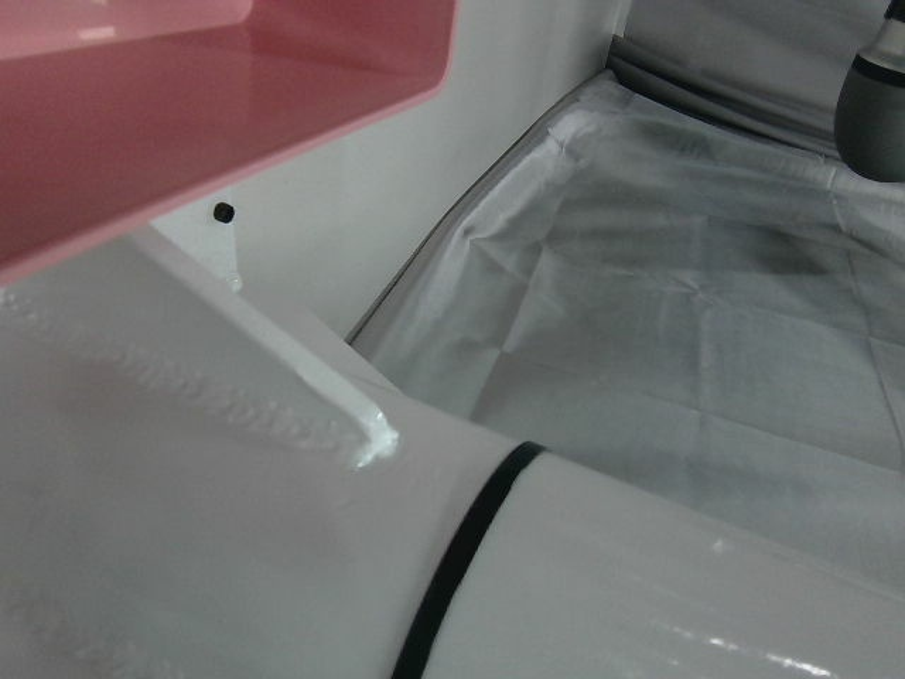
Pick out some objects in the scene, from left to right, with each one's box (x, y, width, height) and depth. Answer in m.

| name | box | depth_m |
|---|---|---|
| pink plastic tray | [0, 0, 455, 282] | 0.213 |
| white fabric sheet | [355, 75, 550, 516] | 0.691 |
| dark gray rounded object | [834, 57, 71, 125] | 0.697 |

